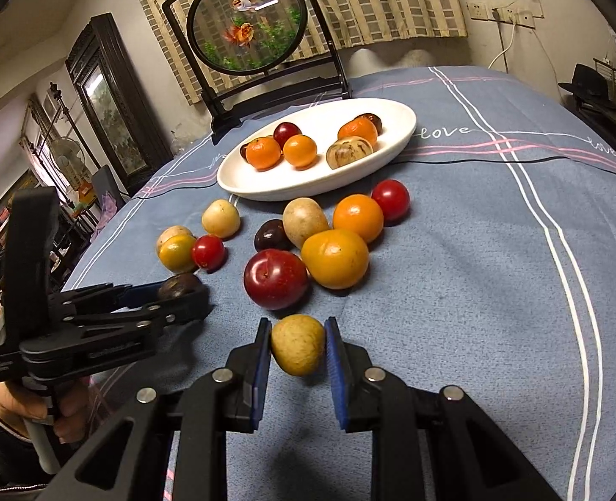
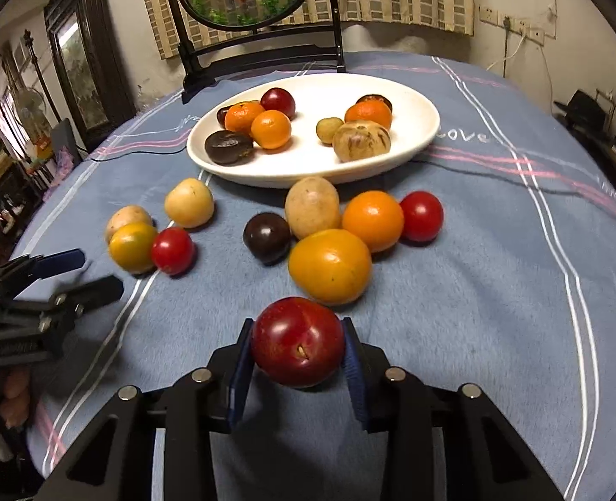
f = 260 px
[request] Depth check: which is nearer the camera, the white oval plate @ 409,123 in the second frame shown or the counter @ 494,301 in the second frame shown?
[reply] The counter.
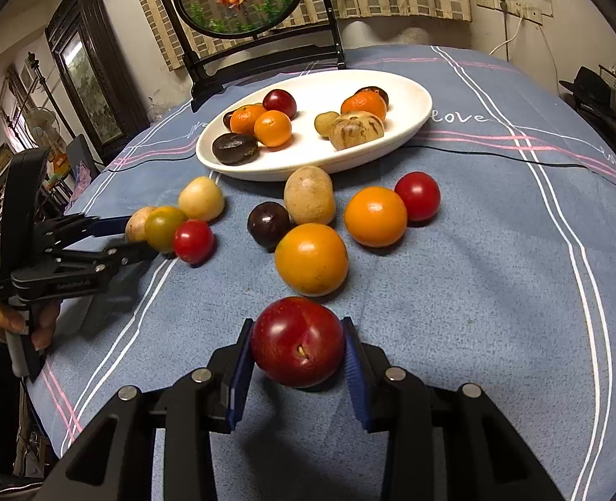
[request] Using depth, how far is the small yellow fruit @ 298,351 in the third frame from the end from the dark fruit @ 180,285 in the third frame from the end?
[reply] 12.7cm.
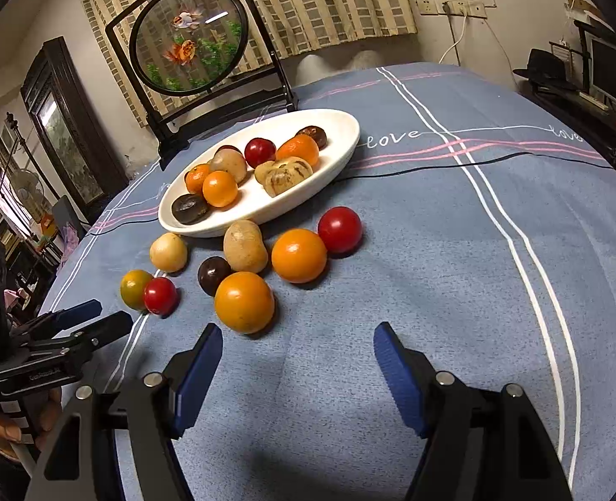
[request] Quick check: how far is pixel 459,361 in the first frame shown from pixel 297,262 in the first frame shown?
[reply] 10.6cm.
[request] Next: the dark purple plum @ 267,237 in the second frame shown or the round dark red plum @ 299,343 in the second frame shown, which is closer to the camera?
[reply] The round dark red plum.
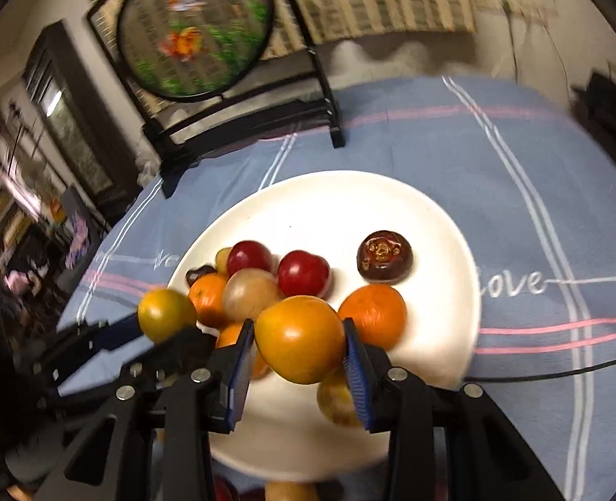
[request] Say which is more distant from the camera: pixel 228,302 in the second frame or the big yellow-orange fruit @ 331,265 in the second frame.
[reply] Pixel 228,302 in the second frame.
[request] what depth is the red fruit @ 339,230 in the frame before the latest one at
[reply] 16.7cm.
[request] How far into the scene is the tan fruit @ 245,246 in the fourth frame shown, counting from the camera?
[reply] 17.6cm.
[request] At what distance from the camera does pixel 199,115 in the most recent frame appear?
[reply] 39.7cm.
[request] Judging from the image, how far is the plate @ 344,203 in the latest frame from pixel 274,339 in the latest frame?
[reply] 17.1cm.
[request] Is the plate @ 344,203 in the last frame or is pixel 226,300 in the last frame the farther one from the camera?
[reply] The plate @ 344,203 in the last frame.
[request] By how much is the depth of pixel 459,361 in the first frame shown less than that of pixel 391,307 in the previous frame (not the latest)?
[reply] 3.3cm.
